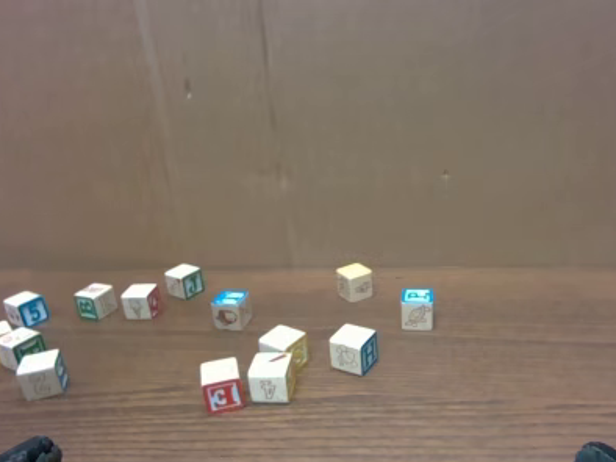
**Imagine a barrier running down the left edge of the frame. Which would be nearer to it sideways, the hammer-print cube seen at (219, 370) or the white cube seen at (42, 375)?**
the white cube

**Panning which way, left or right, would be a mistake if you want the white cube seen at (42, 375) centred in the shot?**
right

